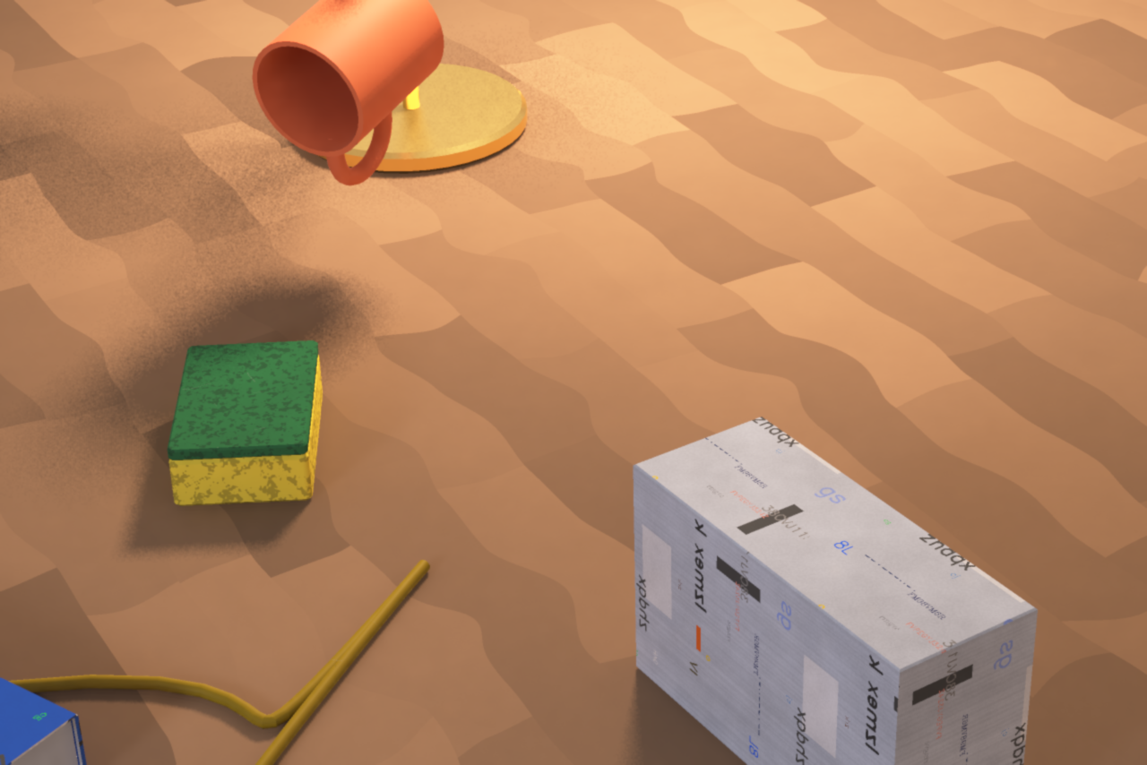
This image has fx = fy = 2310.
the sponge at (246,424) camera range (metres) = 1.094
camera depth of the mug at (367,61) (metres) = 1.200
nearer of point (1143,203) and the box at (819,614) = box at (819,614)
